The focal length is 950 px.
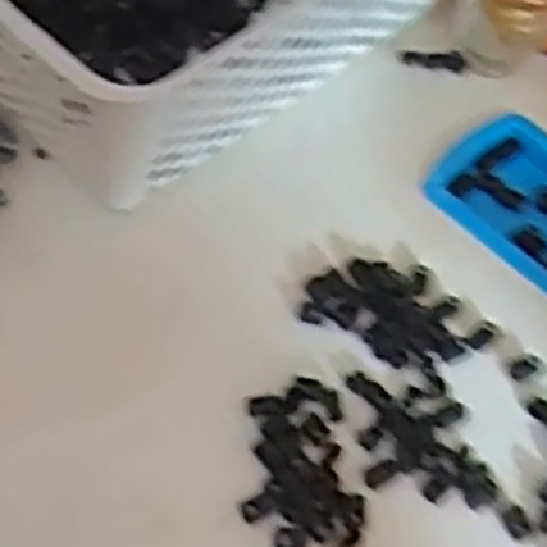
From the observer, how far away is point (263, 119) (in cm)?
54.5

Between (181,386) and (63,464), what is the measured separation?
0.067m

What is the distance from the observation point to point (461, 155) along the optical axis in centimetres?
57.9

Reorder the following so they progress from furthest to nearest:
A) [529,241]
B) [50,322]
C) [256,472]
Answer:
[529,241]
[50,322]
[256,472]

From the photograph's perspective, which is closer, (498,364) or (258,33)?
(258,33)

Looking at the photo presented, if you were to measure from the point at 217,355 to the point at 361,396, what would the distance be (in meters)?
0.072

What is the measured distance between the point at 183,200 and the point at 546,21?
0.820 ft

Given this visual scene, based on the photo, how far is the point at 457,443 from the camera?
465 millimetres

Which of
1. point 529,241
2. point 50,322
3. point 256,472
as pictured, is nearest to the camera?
point 256,472

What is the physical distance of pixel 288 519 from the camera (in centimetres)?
43.1

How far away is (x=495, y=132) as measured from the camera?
1.947ft

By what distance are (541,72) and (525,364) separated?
0.754 ft

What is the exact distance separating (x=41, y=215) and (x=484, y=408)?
0.246 meters

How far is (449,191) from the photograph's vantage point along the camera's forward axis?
56.3cm

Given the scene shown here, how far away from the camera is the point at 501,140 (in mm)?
594

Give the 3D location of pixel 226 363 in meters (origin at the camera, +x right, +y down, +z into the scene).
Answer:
(-0.024, 0.043, 0.469)

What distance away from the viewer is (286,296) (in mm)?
494

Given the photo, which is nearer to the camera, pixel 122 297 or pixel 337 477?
pixel 337 477

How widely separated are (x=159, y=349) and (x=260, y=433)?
0.067 meters

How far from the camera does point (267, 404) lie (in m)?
0.457

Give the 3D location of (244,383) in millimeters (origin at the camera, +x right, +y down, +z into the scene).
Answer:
(-15, 52, 463)

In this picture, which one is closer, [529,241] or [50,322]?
[50,322]

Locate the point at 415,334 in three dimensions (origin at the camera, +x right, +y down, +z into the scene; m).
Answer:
(0.070, 0.030, 0.497)
